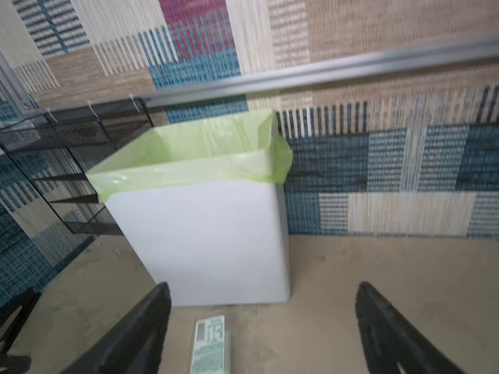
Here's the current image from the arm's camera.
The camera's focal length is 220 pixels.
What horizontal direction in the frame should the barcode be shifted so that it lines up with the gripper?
Right.
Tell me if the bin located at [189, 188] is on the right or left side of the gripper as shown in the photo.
Left.
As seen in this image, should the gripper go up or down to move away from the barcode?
Up.
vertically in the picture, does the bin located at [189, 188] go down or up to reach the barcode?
Down.
